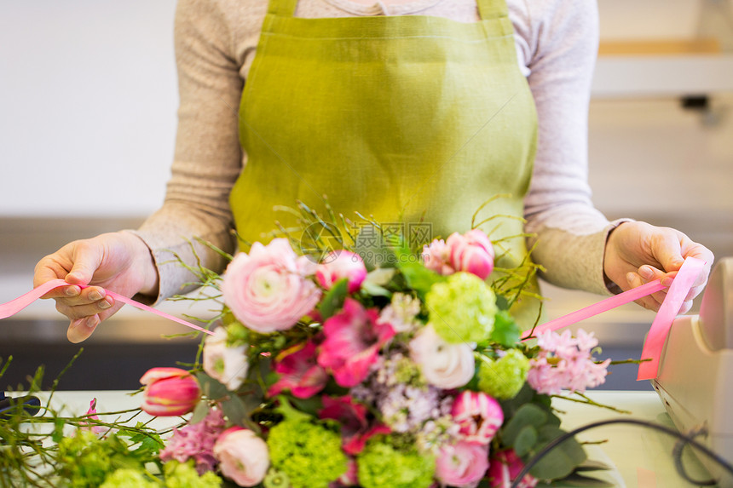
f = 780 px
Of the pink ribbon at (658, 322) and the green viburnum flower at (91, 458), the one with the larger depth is the pink ribbon.
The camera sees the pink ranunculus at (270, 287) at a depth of 574mm.
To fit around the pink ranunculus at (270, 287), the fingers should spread 69mm.
